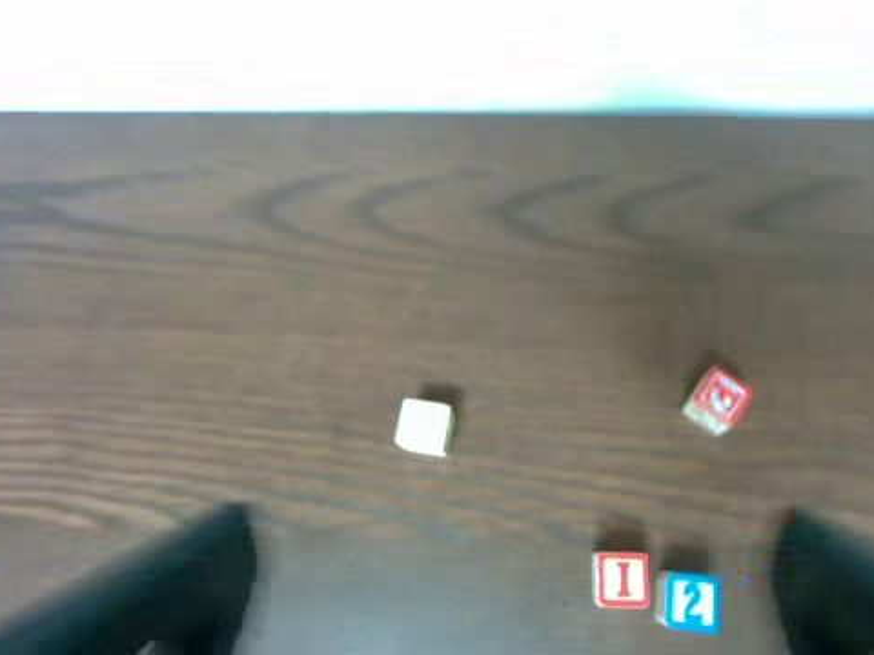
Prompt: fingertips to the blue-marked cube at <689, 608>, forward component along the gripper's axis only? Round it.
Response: 17 cm

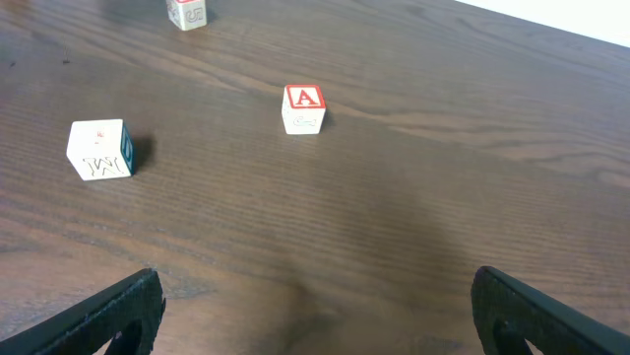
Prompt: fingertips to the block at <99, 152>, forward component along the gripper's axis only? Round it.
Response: 12 cm

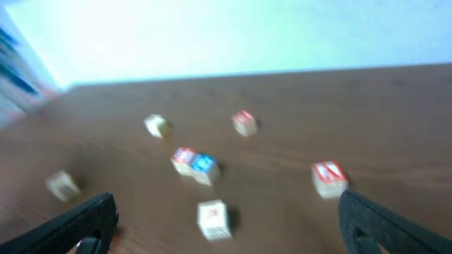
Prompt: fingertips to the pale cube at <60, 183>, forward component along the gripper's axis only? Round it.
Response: 24 cm

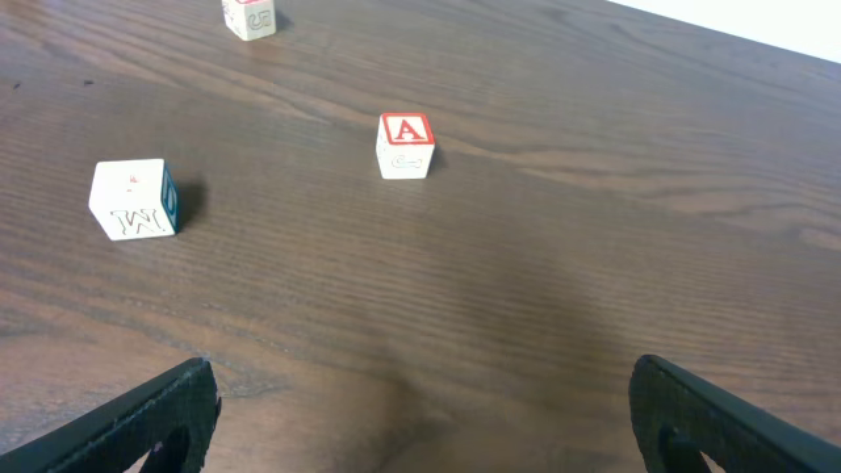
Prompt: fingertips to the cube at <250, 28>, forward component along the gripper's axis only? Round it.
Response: 30 cm

